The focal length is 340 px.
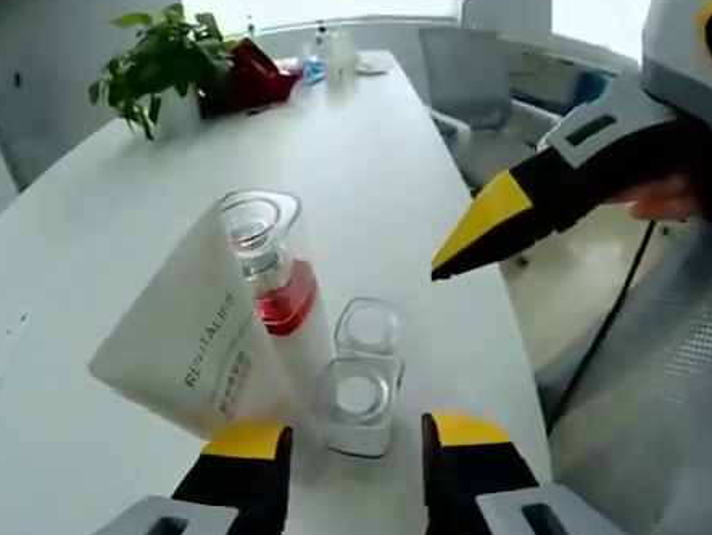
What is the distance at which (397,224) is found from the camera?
0.392 meters

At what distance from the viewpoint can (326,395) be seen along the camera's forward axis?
12.3 centimetres

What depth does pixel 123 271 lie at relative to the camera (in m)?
0.360

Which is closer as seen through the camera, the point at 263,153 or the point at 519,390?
the point at 519,390

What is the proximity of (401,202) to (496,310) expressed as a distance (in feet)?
0.632

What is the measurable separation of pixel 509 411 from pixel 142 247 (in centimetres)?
45.7

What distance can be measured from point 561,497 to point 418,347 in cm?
22.3

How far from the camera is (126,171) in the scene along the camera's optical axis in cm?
59.5

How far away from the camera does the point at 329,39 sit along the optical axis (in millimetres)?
1112

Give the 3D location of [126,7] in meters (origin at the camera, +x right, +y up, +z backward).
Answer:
(-1.528, 1.773, -1.395)

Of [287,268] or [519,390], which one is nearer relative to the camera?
[287,268]

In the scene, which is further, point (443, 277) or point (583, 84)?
point (583, 84)

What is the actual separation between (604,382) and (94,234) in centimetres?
65.6

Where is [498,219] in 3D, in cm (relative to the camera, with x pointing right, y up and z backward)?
(5.3, 1.7, -11.7)

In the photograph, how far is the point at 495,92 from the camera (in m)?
1.305

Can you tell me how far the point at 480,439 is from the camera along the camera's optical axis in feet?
0.267

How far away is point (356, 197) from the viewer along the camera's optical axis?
43.9 cm

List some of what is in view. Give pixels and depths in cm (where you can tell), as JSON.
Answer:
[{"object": "white table", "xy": [7, 358]}, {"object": "white REVITALIFT tube", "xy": [208, 342], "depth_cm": 9.0}, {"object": "grey chair", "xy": [482, 76], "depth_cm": 125.5}, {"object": "potted plant", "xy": [160, 60], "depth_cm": 55.0}]
